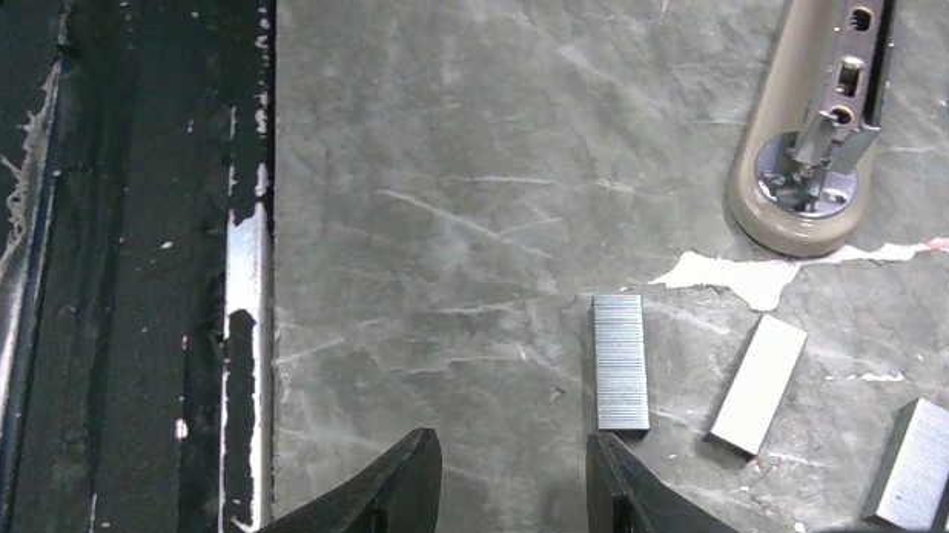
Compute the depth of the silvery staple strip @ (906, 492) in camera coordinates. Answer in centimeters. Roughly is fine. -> 15 centimeters
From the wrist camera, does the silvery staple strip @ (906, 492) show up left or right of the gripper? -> Right
